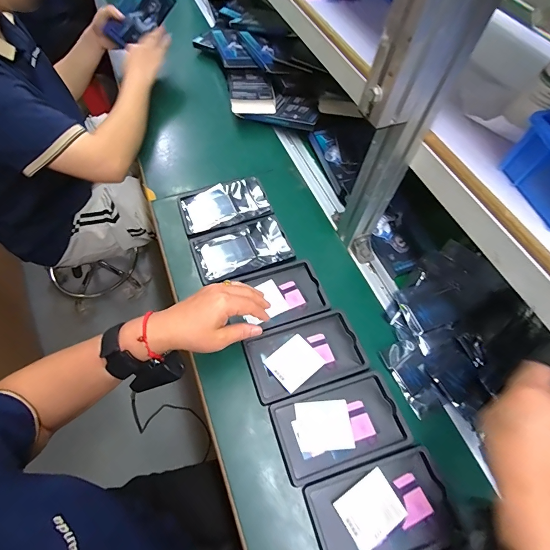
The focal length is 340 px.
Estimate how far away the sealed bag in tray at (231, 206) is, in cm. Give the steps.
Edges: (182, 217), (265, 194)
Actual size ≈ 15.8 cm
Size in pixels = √((265 − 182)² + (217 − 194)²) = 86 px
Distance from the camera = focal length × actual size / size in pixels = 340 × 15.8 / 86 = 62.5 cm
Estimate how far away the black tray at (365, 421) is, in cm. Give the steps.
Edges: (280, 449), (397, 408)
Actual size ≈ 16.1 cm
Size in pixels = √((397 − 280)² + (449 − 408)²) = 124 px
Distance from the camera = focal length × actual size / size in pixels = 340 × 16.1 / 124 = 44.1 cm
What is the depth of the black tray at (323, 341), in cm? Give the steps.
Edges: (251, 374), (356, 338)
Actual size ≈ 16.0 cm
Size in pixels = √((356 − 251)² + (374 − 338)²) = 111 px
Distance from the camera = focal length × actual size / size in pixels = 340 × 16.0 / 111 = 49.0 cm
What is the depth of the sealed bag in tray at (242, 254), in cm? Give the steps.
Edges: (195, 264), (286, 236)
Actual size ≈ 15.9 cm
Size in pixels = √((286 − 195)² + (264 − 236)²) = 95 px
Distance from the camera = focal length × actual size / size in pixels = 340 × 15.9 / 95 = 56.9 cm
